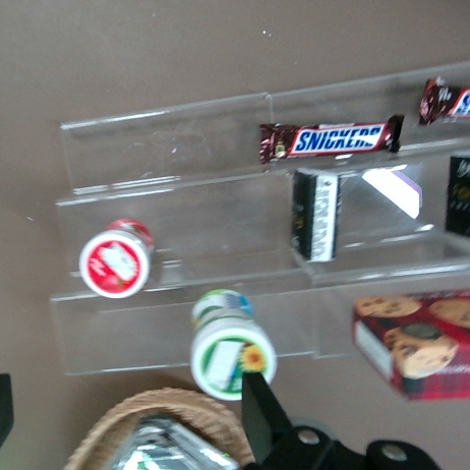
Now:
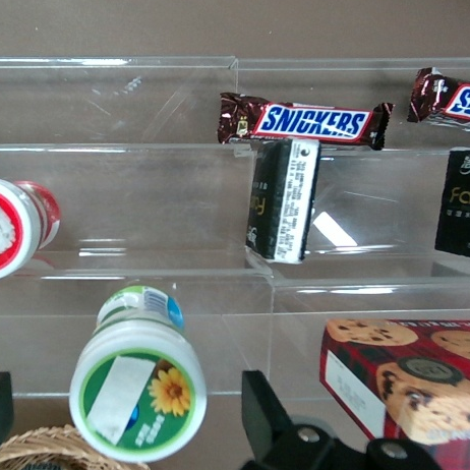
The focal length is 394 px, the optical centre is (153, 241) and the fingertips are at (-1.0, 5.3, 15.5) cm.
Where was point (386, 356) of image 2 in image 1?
[392, 324]
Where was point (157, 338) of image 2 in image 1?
[240, 328]
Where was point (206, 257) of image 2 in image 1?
[262, 258]
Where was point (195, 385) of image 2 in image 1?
[267, 353]
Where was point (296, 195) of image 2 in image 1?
[324, 214]
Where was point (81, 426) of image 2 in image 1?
[202, 382]
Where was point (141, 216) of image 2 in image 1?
[211, 233]
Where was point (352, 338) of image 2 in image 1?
[370, 312]
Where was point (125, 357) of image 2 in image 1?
[223, 341]
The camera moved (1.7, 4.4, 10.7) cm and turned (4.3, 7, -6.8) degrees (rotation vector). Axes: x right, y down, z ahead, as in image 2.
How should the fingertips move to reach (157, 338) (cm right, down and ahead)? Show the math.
Same point in image 1: (240, 328)
Lens distortion: small
Without the rotation = (240, 328) rotated by (-4.3, -7, 6.8) degrees = (179, 365)
Disparity in y = 365 − 338 = 27 px
Pixels from centre = 365 − 241 = 124 px
Depth = (focal length × move down − pixels from centre × move ahead) ÷ disparity = (394 × 4.4 − 124 × 10.7) ÷ 27 = (1733.6 − 1326.8) ÷ 27 = 406.8 ÷ 27 = 15.1 cm
Right of the camera = (x − centre x) × depth ÷ focal length = (157 − 153) × 15.1 ÷ 394 = 0.2 cm
Down from the camera = (y − centre y) × depth ÷ focal length = (338 − 241) × 15.1 ÷ 394 = 3.7 cm
From the fingertips = (right, down, depth) − fingertips = (0.2, 3.7, 15.1) − (-1.0, 5.3, 15.5) = (1.2, -1.6, -0.4) cm
Between the fingers? maybe
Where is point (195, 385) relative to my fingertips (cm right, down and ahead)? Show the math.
Same point in image 1: (267, 353)
Lens distortion: small
Without the rotation = (267, 353) rotated by (-4.3, -7, 6.8) degrees = (203, 392)
Disparity in x = 203 − 195 = 8 px, too small to triangulate
Estimated depth ≈ 15.3 cm
Right of the camera = (x − centre x) × depth ÷ focal length = (195 − 153) × 15.3 ÷ 394 = 1.6 cm
Down from the camera = (y − centre y) × depth ÷ focal length = (385 − 241) × 15.3 ÷ 394 = 5.6 cm
From the fingertips = (right, down, depth) − fingertips = (1.6, 5.6, 15.3) − (-1.0, 5.3, 15.5) = (2.6, 0.3, -0.2) cm
Between the fingers? maybe
